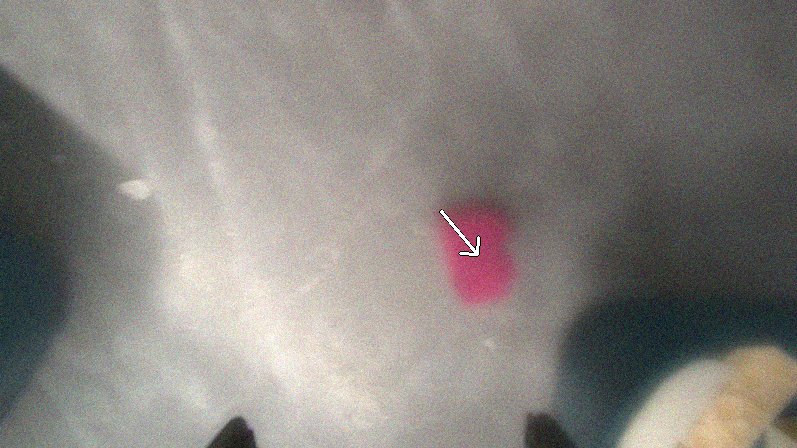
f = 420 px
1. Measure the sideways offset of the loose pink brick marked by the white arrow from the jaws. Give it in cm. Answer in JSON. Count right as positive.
{"right_cm": 3.8}
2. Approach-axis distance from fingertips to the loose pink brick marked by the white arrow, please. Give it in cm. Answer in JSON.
{"value_cm": 7.4}
